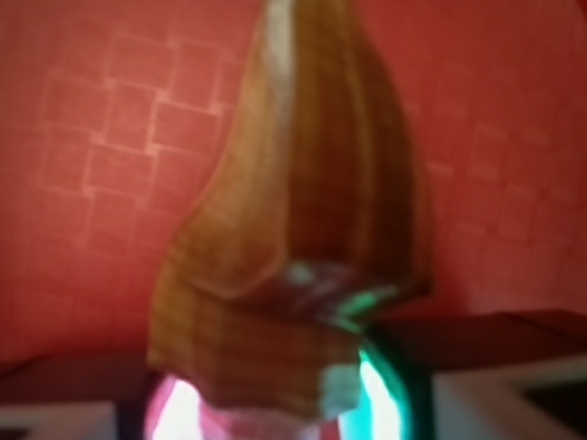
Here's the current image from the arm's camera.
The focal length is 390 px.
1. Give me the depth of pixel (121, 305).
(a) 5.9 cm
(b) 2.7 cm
a
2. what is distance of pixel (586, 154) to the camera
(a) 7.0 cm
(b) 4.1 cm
a
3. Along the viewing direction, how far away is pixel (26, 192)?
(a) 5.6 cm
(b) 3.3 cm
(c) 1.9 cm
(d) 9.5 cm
a
